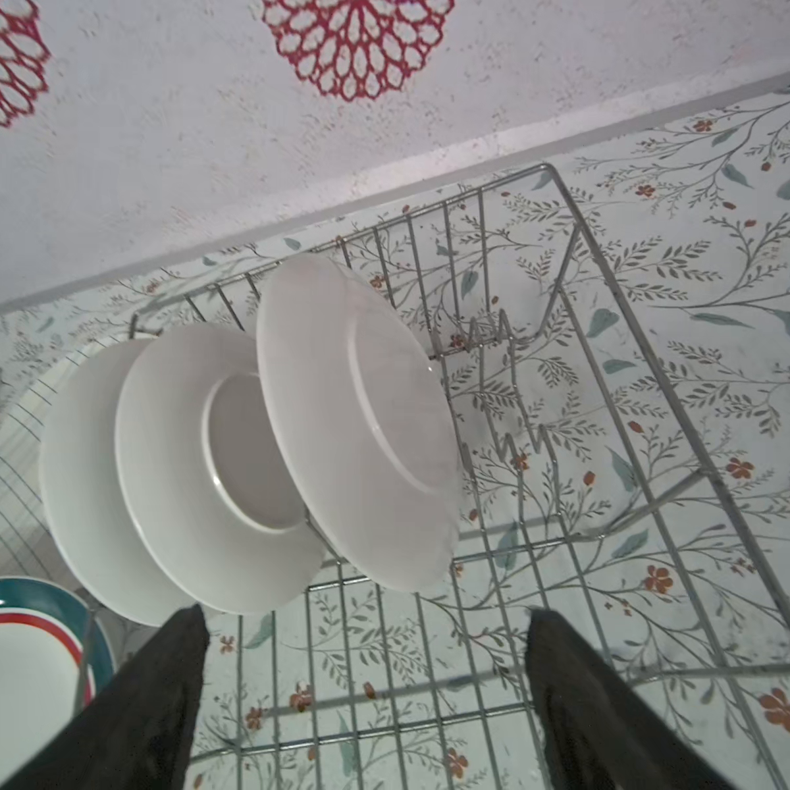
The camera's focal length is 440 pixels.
Measure how far the plain white plate at (212,498) is from the gripper's fingertips. 16.6 cm
How far ahead of the fingertips is the dish rack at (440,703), measured along the gripper's pointing direction? 10.2 cm
camera view, up or down, to get the fingers pointed at the dish rack down
Work out how far left or right the dish rack is from the claw. 4.8 cm right
